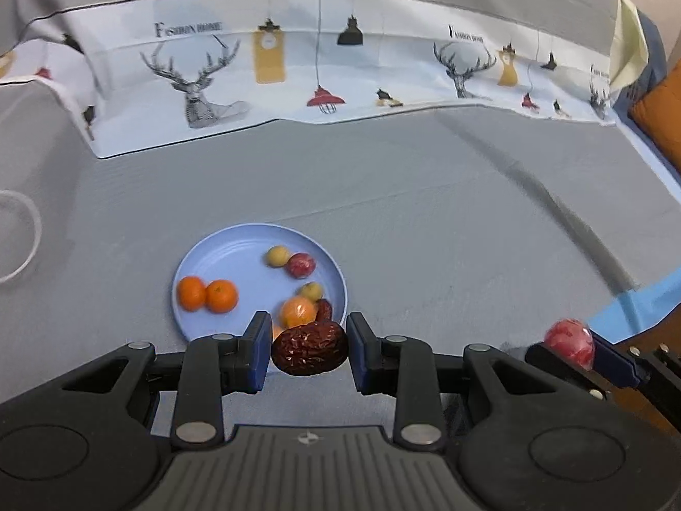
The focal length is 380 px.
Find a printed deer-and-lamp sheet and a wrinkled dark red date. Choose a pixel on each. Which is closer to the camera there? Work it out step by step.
Printed deer-and-lamp sheet: pixel (322, 60), depth ≈ 72.4 cm
Wrinkled dark red date: pixel (310, 347), depth ≈ 13.2 cm
Comparison: 13.2 < 72.4
Closer: wrinkled dark red date
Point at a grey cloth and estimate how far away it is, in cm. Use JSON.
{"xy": [424, 219], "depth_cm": 55.9}
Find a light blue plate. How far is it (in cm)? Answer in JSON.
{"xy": [219, 255], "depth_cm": 46.2}
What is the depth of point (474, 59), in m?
0.788
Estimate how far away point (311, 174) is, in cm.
59.3
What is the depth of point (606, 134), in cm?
88.4
